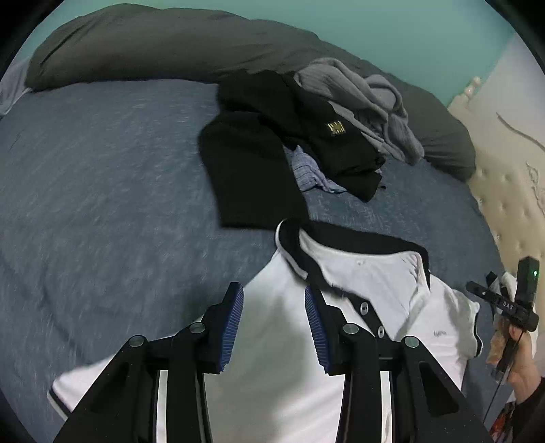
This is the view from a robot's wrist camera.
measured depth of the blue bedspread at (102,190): 18.6 centimetres
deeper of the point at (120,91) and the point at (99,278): The point at (120,91)
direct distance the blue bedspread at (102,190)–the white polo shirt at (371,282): 36.3 centimetres
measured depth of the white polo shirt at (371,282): 24.9 centimetres
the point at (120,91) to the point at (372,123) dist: 62.7 centimetres
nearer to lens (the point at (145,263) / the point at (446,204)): The point at (145,263)
